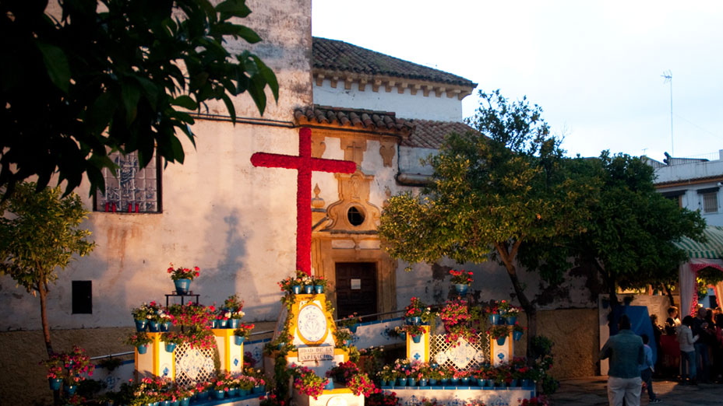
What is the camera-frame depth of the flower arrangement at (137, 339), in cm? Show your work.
Opposite edges: (125, 340), (152, 340)
True size across the line of sight ≈ 35.9 cm
Size in pixels = 152 - 125 = 27 px
Focal length ≈ 670 px
Depth = focal length · true size / size in pixels = 670 · 35.9 / 27 = 890.9 cm
